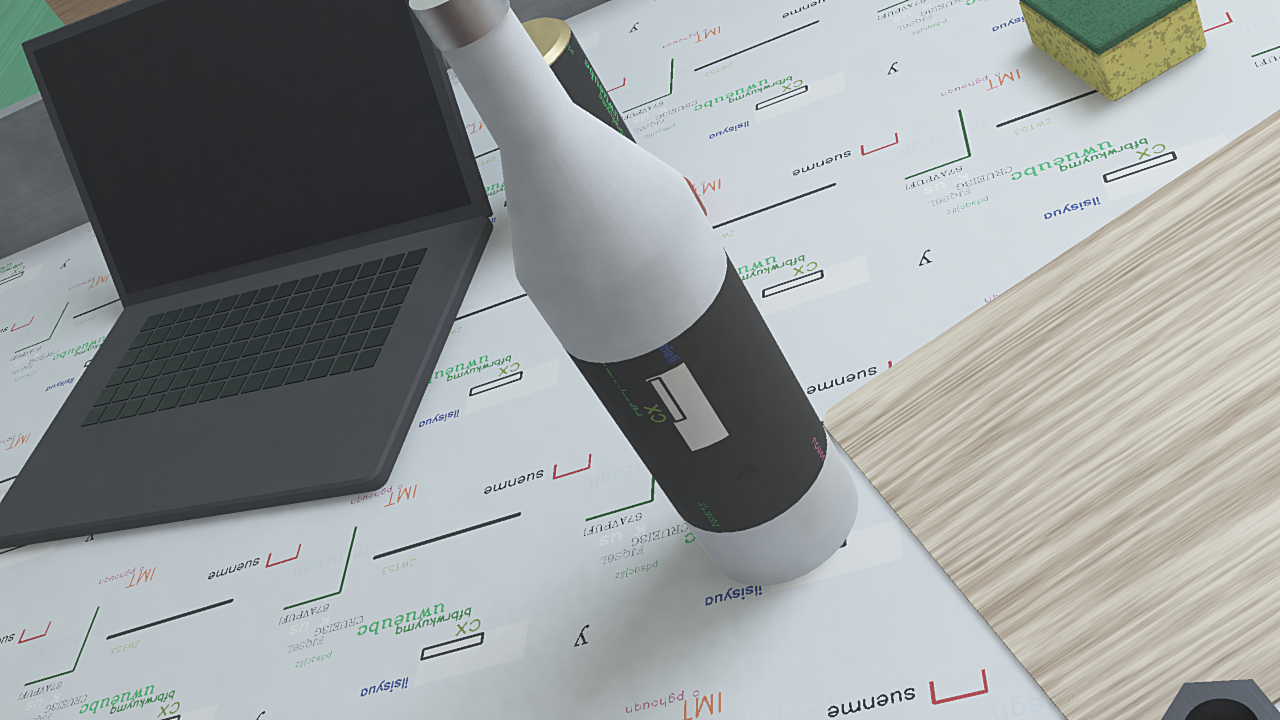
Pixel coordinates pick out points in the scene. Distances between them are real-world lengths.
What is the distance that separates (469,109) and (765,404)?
0.60 metres

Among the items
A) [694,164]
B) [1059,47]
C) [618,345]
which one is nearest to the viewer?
[618,345]

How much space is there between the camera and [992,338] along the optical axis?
681 mm

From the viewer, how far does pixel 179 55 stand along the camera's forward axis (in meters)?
1.02

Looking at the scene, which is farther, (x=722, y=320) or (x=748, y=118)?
(x=748, y=118)

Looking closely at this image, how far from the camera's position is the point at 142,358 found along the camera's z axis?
1.04 metres

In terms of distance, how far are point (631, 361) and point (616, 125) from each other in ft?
1.28

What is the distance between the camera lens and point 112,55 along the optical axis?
3.425 feet

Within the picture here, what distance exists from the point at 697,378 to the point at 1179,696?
0.681 ft

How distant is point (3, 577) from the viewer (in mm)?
943

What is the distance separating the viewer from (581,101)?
2.896 feet

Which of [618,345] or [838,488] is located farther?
[838,488]

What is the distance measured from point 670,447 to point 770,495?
5.2 cm

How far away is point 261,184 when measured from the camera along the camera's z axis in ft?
3.37

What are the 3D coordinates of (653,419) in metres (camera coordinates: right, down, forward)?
(0.005, 0.024, 0.572)

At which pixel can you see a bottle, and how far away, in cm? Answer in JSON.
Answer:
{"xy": [651, 311], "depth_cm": 53.6}

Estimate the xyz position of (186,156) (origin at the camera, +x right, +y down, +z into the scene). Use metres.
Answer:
(-0.333, -0.149, 1.047)

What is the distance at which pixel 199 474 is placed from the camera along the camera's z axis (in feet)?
2.95
